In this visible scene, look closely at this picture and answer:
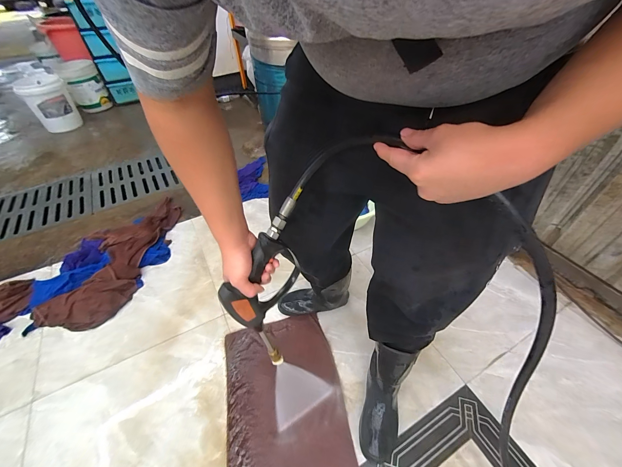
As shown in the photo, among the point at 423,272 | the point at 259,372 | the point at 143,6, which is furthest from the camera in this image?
the point at 259,372

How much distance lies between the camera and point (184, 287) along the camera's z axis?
1075 mm

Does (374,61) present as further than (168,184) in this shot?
No

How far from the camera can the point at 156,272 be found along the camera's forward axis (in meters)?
1.132

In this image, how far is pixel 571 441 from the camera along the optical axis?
2.347 feet

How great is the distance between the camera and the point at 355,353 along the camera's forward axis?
0.892m

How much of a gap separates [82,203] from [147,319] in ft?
3.140

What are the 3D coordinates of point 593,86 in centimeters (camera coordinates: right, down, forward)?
(22.2, -11.6, 21.3)

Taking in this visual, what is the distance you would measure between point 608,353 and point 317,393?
97.8cm

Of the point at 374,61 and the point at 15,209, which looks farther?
the point at 15,209

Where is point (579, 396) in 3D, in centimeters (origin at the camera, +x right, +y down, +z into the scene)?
(82.0, 49.7, 82.5)

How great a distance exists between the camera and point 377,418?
2.386ft

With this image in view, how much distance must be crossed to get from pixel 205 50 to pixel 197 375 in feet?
2.928

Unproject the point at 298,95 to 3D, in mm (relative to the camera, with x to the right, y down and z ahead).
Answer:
(-21, -228, 445)

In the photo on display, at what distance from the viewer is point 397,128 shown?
1.163 ft

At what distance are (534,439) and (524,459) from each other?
0.060 metres

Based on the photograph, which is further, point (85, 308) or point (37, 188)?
point (37, 188)

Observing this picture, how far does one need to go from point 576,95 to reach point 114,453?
1.133 meters

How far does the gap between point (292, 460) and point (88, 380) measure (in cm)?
66.7

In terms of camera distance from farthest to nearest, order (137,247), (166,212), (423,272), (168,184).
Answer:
1. (168,184)
2. (166,212)
3. (137,247)
4. (423,272)

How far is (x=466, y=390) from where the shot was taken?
0.819 meters

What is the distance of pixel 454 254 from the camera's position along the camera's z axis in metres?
0.421

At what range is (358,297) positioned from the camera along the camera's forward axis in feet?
3.390
